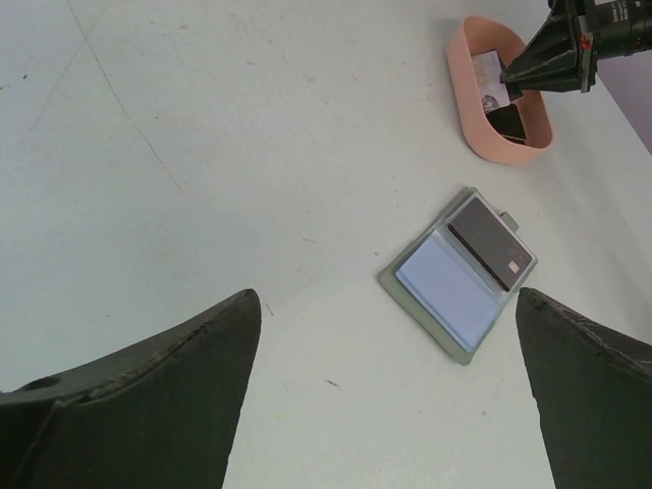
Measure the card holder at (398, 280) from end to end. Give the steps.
Real size ≈ 10.4 cm
Edge pixels: (423, 233), (502, 311)
Size in pixels = √((502 - 423)² + (311 - 233)²) = 111 px
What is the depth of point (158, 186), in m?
0.323
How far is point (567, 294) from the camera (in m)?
0.465
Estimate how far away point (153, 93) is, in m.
0.351
